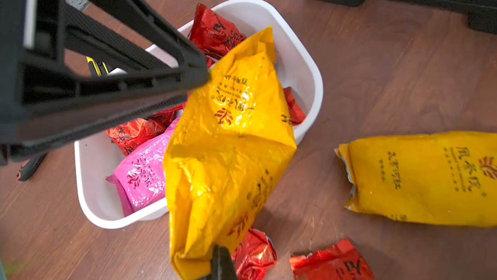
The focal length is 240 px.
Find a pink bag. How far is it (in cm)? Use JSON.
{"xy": [137, 178], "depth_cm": 24.6}
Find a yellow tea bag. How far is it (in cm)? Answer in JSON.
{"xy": [451, 178], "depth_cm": 16.4}
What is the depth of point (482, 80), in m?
0.207
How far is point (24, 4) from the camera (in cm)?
6.7
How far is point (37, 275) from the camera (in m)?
0.294
